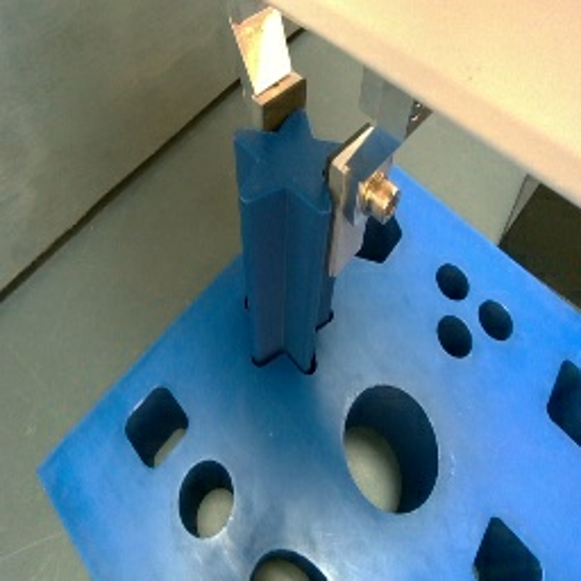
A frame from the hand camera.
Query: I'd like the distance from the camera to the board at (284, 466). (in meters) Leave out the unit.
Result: 0.155
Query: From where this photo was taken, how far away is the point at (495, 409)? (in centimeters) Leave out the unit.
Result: 16.9
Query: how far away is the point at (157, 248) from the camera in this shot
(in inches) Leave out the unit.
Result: 10.3
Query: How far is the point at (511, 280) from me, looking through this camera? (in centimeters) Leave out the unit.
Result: 20.1
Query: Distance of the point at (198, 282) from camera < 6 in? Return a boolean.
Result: False
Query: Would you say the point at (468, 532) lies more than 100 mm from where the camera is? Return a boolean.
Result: True
